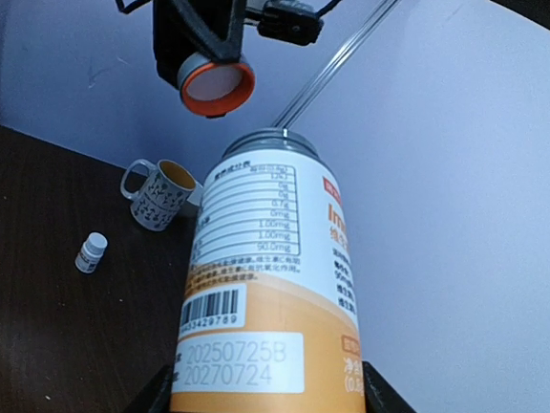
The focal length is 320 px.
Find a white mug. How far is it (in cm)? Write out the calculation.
Location: (158, 201)
Endpoints: (134, 216), (172, 161)
Apparent size = sqrt((172 - 134)^2 + (216 - 161)^2) = 67 px
True size ≈ 13.1 cm
Distance from the camera = focal length * true size / apparent size = 320 * 13.1 / 67 = 62.6 cm
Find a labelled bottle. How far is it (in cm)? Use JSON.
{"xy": [268, 361], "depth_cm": 6.2}
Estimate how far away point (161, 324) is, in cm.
45.5
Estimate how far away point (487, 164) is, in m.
0.552
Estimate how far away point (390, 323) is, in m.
0.606
